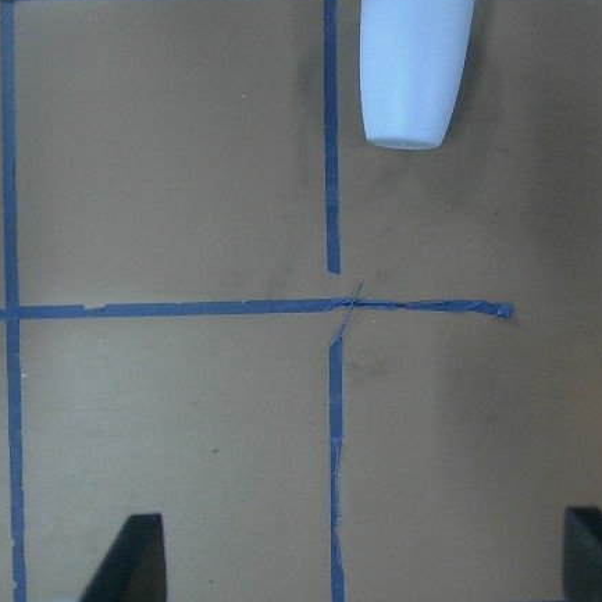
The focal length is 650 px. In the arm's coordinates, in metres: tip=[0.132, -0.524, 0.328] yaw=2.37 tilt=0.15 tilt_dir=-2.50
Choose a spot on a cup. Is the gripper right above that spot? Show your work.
Cup: at (415, 6)
Where the gripper would land: (322, 385)
Gap right in the picture ≈ 0.063 m
Gap up in the picture ≈ 0.248 m
Picture right, in the arm's axes = (cos(yaw), sin(yaw)) = (cos(2.37), sin(2.37)) = (-0.717, 0.697)
Picture up, in the arm's axes = (-sin(yaw), cos(yaw)) = (-0.697, -0.717)
Move = gap right · picture right + gap up · picture up = 0.063 · (-0.717, 0.697) + 0.248 · (-0.697, -0.717) = (-0.218, -0.134) m
Goal = tip + move = (0.132, -0.524) + (-0.218, -0.134) = (-0.086, -0.658) m
Distance to move = √((-0.218)² + (-0.134)²) = 0.256 m
Lined up (within 0.02 m)? 0.256 ≥ 0.02, so no
